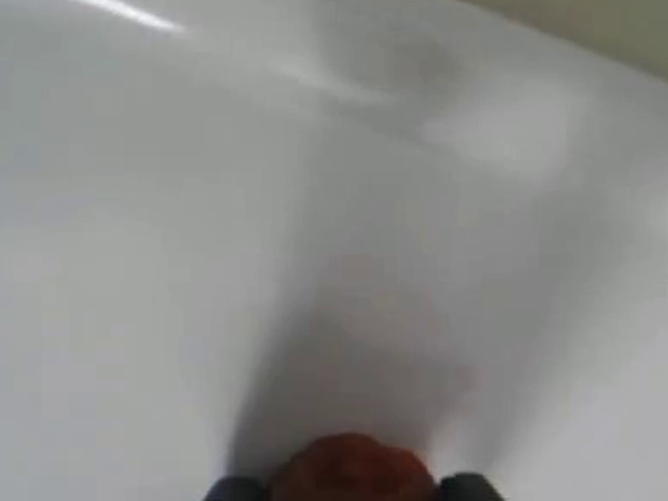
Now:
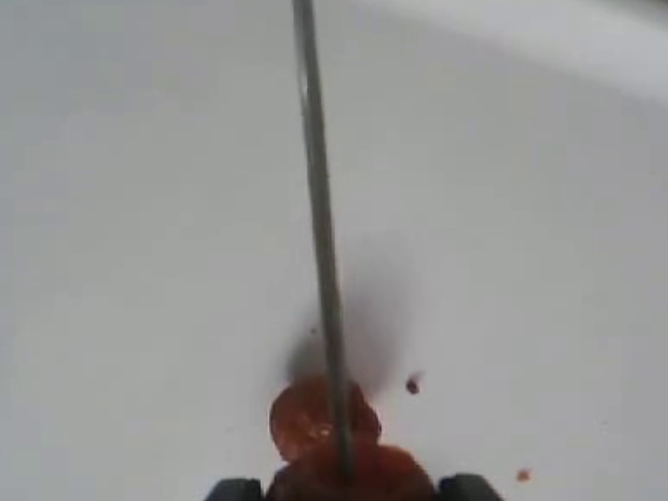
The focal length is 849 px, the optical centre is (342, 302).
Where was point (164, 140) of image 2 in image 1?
[7, 346]
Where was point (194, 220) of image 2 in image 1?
[57, 468]
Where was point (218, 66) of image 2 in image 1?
[99, 228]
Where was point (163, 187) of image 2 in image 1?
[4, 419]
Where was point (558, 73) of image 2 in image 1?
[633, 232]
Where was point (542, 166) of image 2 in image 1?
[607, 368]
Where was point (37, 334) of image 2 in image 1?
out of view
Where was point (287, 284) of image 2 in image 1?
out of view
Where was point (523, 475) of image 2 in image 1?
out of view
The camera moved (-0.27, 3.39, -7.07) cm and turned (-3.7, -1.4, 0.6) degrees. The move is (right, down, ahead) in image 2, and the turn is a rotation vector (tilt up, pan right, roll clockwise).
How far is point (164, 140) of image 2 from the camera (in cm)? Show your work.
Match in image 1: (7, 346)
Lens distortion: small
With the camera's turn undone = (7, 346) rotated by (3.7, 1.4, -0.6) degrees = (31, 294)
Disparity in y = 294 - 140 = 154 px
Pixels from centre = 294 - 302 = -8 px
Depth = (focal length * move down - pixels from centre * move ahead) / disparity = (849 * 3.39 - (-8) * (-7.07)) / 154 = (2878.11 - 56.56) / 154 = 2821.55 / 154 = 18.3 cm
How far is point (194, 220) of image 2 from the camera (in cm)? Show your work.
Match in image 1: (57, 468)
Lens distortion: small
With the camera's turn undone = (57, 468) rotated by (3.7, 1.4, -0.6) degrees = (84, 413)
Disparity in y = 413 - 220 = 193 px
Pixels from centre = 413 - 302 = 111 px
Depth = (focal length * move down - pixels from centre * move ahead) / disparity = (849 * 3.39 - 111 * (-7.07)) / 193 = (2878.11 - (-784.77)) / 193 = 3662.88 / 193 = 19.0 cm
